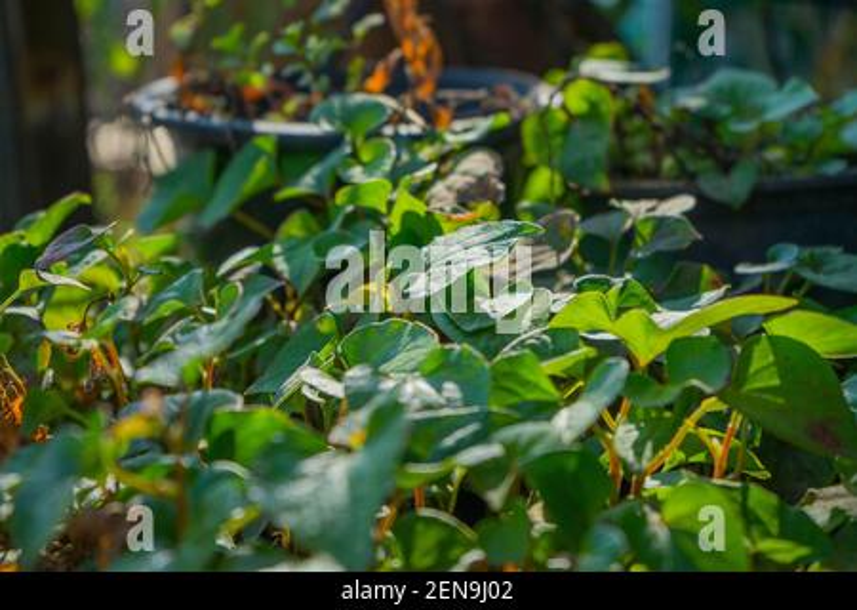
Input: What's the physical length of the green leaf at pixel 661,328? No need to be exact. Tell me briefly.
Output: around 0.07 m
